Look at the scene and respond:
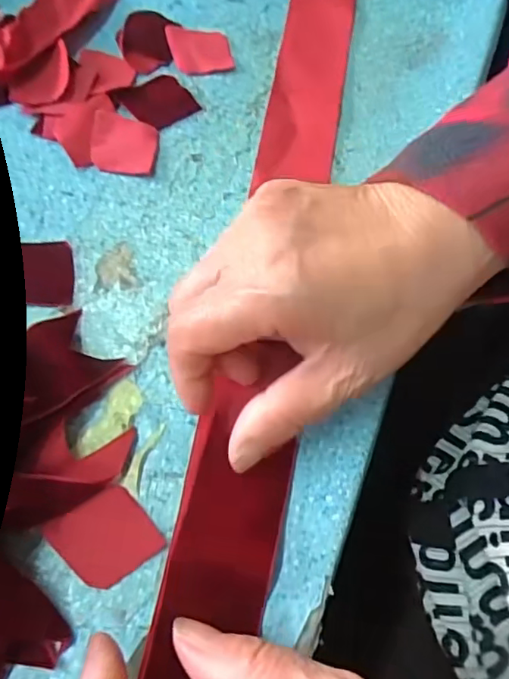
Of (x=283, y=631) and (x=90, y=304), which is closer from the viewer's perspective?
(x=283, y=631)

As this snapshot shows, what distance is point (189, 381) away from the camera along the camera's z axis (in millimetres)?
225

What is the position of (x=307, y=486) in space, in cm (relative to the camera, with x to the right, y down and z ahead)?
(2.2, 6.2, 23.7)

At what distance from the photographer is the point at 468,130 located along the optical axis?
0.218m

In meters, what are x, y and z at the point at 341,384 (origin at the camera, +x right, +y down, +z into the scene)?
(0.032, 0.017, 0.210)

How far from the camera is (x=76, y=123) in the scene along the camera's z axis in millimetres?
303

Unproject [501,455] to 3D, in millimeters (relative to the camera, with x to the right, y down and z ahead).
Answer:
(120, 56, 274)

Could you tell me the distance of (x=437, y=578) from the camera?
0.290 meters

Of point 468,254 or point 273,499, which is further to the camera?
point 273,499

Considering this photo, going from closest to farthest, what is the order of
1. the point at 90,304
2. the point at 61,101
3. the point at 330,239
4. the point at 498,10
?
the point at 330,239, the point at 90,304, the point at 61,101, the point at 498,10

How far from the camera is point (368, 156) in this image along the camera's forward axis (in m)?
0.306

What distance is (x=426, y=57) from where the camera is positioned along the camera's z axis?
0.334 meters

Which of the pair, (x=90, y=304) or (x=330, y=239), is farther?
(x=90, y=304)

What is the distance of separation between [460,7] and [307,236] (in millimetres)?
251

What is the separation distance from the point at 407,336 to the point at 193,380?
0.275 ft

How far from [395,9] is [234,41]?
10.3 centimetres

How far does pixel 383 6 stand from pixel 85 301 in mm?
258

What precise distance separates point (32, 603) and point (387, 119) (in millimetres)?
288

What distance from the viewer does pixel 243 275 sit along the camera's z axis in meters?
0.200

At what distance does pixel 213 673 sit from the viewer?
0.182m

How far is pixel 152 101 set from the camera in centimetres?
31.3

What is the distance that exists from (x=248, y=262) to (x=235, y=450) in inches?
2.83

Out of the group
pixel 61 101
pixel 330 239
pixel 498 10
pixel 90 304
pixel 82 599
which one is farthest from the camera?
pixel 498 10
